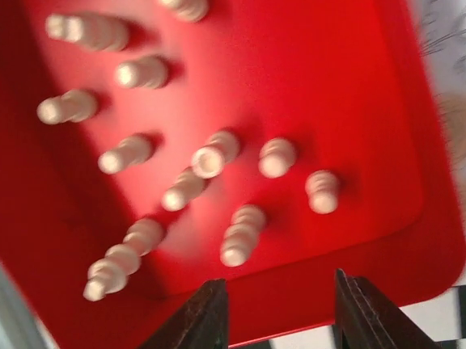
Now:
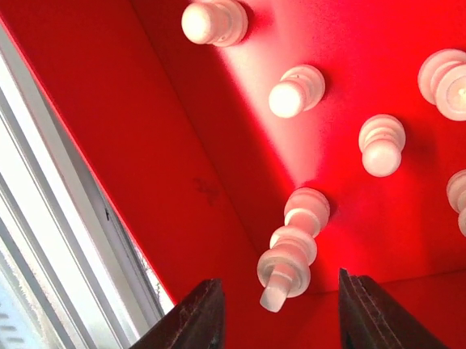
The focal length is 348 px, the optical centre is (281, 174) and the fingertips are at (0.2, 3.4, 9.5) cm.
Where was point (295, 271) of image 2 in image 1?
[113, 272]
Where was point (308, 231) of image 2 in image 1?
[137, 247]
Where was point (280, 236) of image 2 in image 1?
[113, 250]
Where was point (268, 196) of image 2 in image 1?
[117, 224]
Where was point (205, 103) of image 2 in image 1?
[69, 157]
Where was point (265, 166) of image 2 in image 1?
[115, 202]
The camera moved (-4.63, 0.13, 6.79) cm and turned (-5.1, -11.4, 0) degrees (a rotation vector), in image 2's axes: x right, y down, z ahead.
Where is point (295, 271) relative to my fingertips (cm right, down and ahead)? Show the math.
In image 1: (113, 272)
Lens distortion: small
With the camera's turn undone = (113, 272) rotated by (5.1, 11.4, 0) degrees = (194, 234)
Shift in x = 194 - 295 = -101 px
Pixels from centre = 194 - 281 = -87 px
Depth = (focal length * move right - pixels from centre * move ahead) / shift = (348 * (-4.63) - (-87) * 6.79) / (-101) = (-1611.24 - (-590.73)) / (-101) = -1020.51 / (-101) = 10.1 cm
Right of the camera = (x - centre x) * depth / focal length = (295 - 281) * 10.1 / 348 = 0.4 cm
Down from the camera = (y - centre y) * depth / focal length = (271 - 174) * 10.1 / 348 = 2.8 cm
From the fingertips = (right, down, depth) - fingertips = (0.4, 2.8, 10.1) - (0.2, 3.4, 9.5) = (0.2, -0.6, 0.6) cm
Between the fingers? maybe
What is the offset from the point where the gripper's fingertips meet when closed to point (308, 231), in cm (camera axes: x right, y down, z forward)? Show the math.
In image 1: (137, 247)
Lens distortion: small
With the camera's turn undone = (137, 247) rotated by (5.1, 11.4, 0) degrees = (214, 212)
Shift in x = 214 - 308 = -94 px
Pixels from centre = 214 - 281 = -67 px
Depth = (focal length * move right - pixels from centre * move ahead) / shift = (348 * (-4.63) - (-67) * 6.79) / (-94) = (-1611.24 - (-454.93)) / (-94) = -1156.31 / (-94) = 12.3 cm
Right of the camera = (x - centre x) * depth / focal length = (308 - 281) * 12.3 / 348 = 1.0 cm
Down from the camera = (y - centre y) * depth / focal length = (231 - 174) * 12.3 / 348 = 2.0 cm
From the fingertips = (right, down, depth) - fingertips = (1.0, 2.0, 12.3) - (0.2, 3.4, 9.5) = (0.8, -1.4, 2.8) cm
Between the fingers? no
